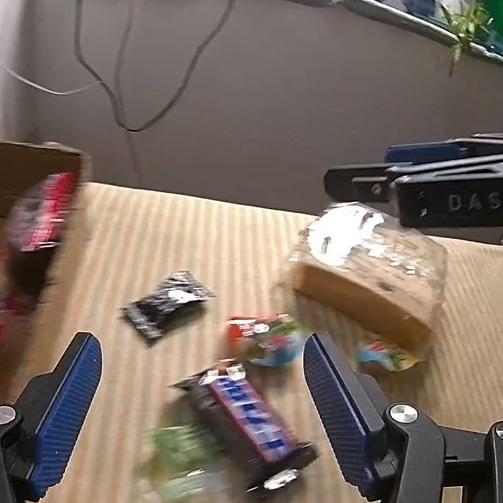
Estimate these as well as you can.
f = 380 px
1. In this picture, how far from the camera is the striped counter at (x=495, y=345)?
24.1 cm from the camera.
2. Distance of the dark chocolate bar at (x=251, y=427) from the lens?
It's roughly 16.4 cm from the lens.
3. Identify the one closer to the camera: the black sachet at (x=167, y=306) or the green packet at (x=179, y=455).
The green packet.
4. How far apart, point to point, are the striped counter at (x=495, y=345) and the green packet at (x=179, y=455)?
Roughly 26.8 cm in a straight line.
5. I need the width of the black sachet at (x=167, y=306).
About 2.7 cm.
